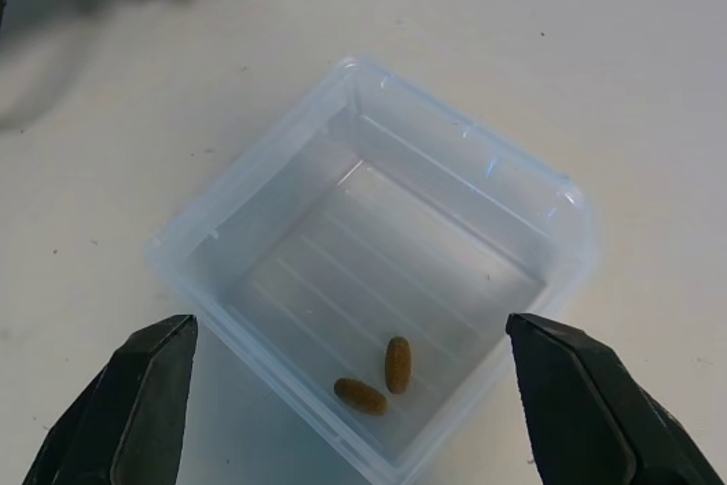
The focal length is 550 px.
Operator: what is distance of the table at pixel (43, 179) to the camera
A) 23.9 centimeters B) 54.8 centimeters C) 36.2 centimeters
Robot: A
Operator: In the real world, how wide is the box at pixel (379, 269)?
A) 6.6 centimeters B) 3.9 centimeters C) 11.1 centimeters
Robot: C
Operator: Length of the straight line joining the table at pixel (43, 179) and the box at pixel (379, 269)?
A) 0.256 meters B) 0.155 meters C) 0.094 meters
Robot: B
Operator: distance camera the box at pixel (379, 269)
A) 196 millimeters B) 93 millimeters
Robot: A
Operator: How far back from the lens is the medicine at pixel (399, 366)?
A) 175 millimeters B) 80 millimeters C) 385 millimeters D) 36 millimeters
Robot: A
